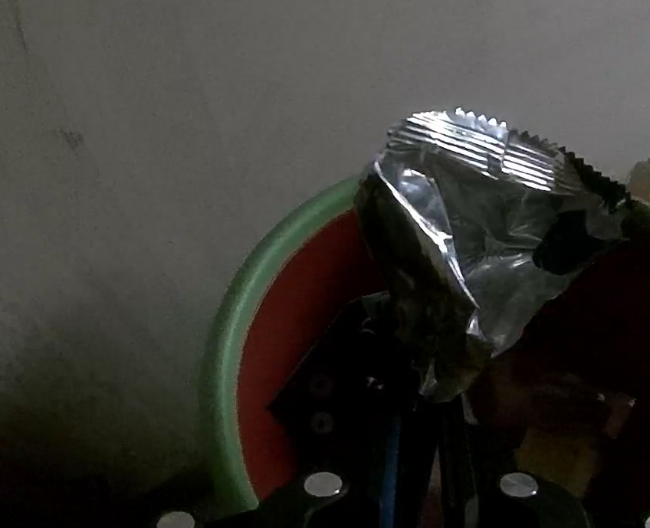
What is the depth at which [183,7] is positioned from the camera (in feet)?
0.692

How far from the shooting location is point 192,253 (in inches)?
13.00

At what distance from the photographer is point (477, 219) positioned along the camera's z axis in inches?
3.21

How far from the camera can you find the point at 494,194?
8.2cm

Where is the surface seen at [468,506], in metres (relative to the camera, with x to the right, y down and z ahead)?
(0.022, 0.041, 0.069)

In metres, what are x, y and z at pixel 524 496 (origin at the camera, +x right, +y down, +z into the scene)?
(0.031, 0.039, 0.066)

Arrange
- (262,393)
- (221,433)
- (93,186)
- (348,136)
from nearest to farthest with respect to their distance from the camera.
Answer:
(221,433), (262,393), (93,186), (348,136)

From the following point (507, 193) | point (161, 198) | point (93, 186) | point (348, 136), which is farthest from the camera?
point (348, 136)

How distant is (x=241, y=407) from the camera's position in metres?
0.174

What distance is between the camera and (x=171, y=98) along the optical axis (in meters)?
0.245

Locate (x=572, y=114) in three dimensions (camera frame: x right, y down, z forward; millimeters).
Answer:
(258, -165, 439)

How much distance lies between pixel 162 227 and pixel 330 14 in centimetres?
17.0

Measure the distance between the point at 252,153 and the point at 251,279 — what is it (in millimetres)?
132

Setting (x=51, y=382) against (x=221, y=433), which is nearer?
(x=221, y=433)

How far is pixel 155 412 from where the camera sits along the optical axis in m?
0.431

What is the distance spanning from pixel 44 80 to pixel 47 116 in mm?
20

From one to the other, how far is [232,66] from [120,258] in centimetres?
14.5

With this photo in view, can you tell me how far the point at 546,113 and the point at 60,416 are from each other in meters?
0.542

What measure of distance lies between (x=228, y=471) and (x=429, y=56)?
0.945 feet

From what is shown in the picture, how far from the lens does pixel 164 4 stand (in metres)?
0.205

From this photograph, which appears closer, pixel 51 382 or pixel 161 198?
pixel 161 198

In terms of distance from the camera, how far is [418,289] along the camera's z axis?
0.082 meters

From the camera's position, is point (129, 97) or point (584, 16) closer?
point (129, 97)
